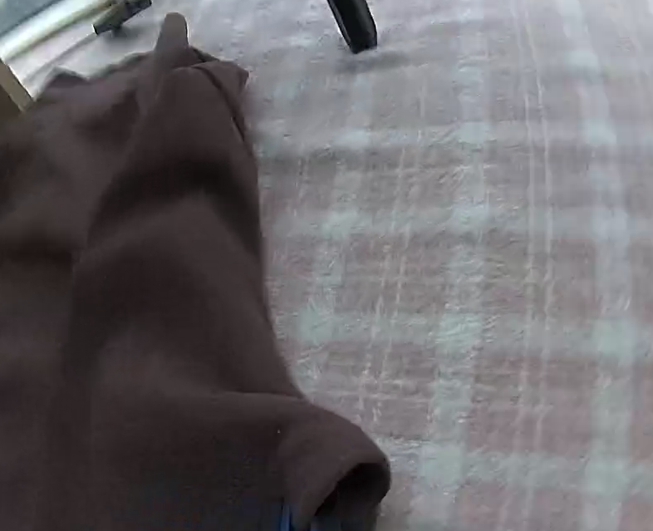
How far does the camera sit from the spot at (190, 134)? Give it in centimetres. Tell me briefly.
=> Depth: 20.5 cm.
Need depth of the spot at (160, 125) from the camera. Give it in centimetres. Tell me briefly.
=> It's roughly 20.7 cm from the lens.
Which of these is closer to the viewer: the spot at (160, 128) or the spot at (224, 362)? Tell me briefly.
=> The nearer one is the spot at (224, 362).
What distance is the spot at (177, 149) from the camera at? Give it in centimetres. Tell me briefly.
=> It's 20.2 cm away.
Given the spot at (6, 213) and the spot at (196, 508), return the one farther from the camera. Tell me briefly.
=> My answer is the spot at (6, 213).
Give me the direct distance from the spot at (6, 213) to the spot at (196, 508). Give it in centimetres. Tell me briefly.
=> About 22.0 cm.
